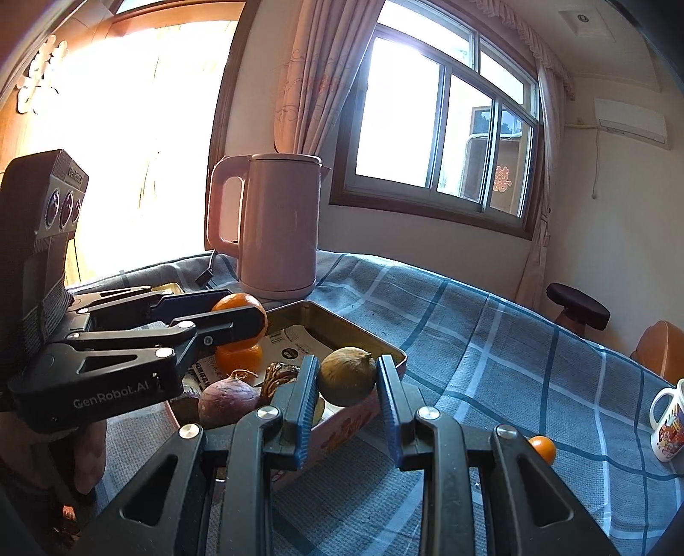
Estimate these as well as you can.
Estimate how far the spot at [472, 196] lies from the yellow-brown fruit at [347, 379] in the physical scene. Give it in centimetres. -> 185.9 centimeters
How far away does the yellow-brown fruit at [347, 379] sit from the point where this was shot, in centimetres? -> 10.6 centimeters
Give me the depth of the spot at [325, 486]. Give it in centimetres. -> 15.0 centimeters
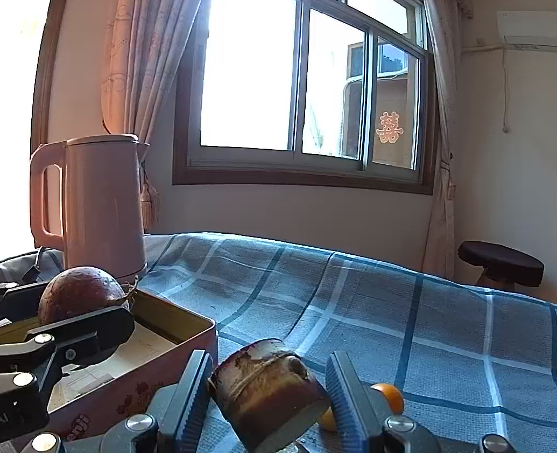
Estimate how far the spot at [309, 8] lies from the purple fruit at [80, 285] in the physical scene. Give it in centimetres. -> 180.3 centimeters
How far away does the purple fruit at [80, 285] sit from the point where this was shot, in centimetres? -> 13.5 centimeters
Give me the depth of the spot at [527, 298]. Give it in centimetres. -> 34.9 centimeters
